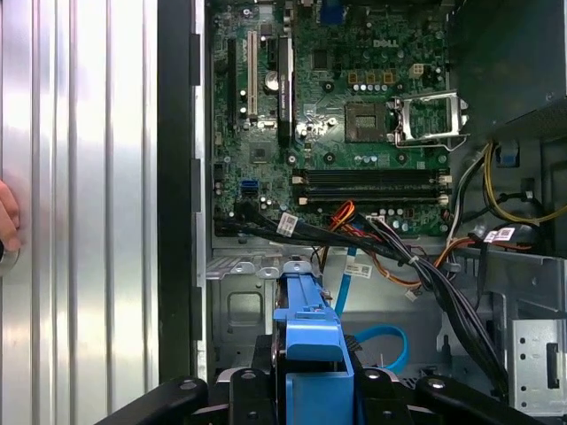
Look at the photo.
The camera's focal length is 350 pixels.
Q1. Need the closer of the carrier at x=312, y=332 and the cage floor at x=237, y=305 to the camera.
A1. The carrier

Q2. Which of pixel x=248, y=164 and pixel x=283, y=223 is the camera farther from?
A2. Pixel x=248, y=164

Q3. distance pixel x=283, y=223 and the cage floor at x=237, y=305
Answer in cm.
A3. Roughly 13.2 centimeters

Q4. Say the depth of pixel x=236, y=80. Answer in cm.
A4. Roughly 36.0 centimeters

